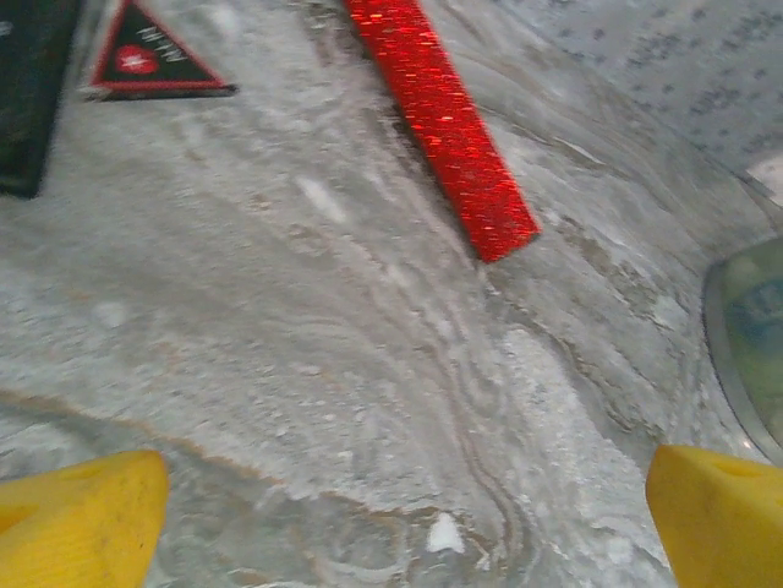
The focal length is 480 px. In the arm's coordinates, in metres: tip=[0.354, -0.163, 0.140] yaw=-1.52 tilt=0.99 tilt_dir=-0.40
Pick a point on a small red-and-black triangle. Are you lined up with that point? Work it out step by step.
Small red-and-black triangle: at (153, 55)
Spot straight below the gripper: (231, 486)
Error right in the image ~ -0.066 m
Error up in the image ~ 0.183 m
Image right, in the arm's axes = (cos(yaw), sin(yaw)) = (cos(-1.52), sin(-1.52)) = (0.051, -0.999)
Image up, in the arm's axes = (-sin(yaw), cos(yaw)) = (0.999, 0.051)
Move = error right * image right + error up * image up = -0.066 * (0.051, -0.999) + 0.183 * (0.999, 0.051) = (0.179, 0.075) m
Goal = tip + move = (0.354, -0.163) + (0.179, 0.075) = (0.533, -0.088) m
Distance to move = sqrt(0.179**2 + 0.075**2) = 0.194 m
Lined up (within 0.02 m)? 0.194 >= 0.02, so no
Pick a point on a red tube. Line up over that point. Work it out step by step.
Red tube: at (447, 129)
Spot straight below the gripper: (231, 486)
Error right in the image ~ 0.086 m
Error up in the image ~ 0.194 m
Image right, in the arm's axes = (cos(yaw), sin(yaw)) = (cos(-1.52), sin(-1.52)) = (0.051, -0.999)
Image up, in the arm's axes = (-sin(yaw), cos(yaw)) = (0.999, 0.051)
Move = error right * image right + error up * image up = 0.086 * (0.051, -0.999) + 0.194 * (0.999, 0.051) = (0.198, -0.076) m
Goal = tip + move = (0.354, -0.163) + (0.198, -0.076) = (0.552, -0.239) m
Distance to move = sqrt(0.198**2 + (-0.076)**2) = 0.212 m
Lined up before the move (within 0.02 m)? 0.212 >= 0.02, so no
